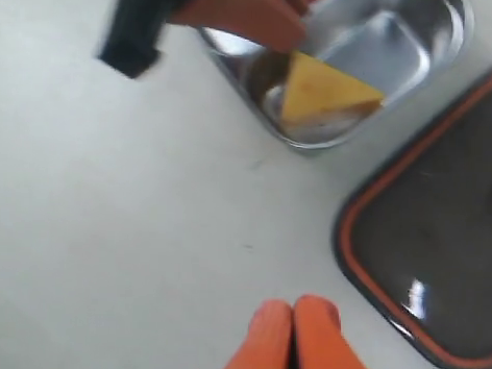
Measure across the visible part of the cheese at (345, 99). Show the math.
Physical size ≈ 6.6 cm
Endpoints: (285, 87), (379, 106)
Size in the image = sqrt((379 - 285)^2 + (106 - 87)^2) = 96 px
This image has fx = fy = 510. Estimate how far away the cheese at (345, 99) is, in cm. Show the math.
Distance = focal length * physical size / size in the image = 510 * 6.6 / 96 = 35.1 cm
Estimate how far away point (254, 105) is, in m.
0.33
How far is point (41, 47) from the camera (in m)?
0.40
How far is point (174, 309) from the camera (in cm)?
36.2
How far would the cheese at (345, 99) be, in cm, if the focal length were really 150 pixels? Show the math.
Distance = focal length * physical size / size in the image = 150 * 6.6 / 96 = 10.3 cm
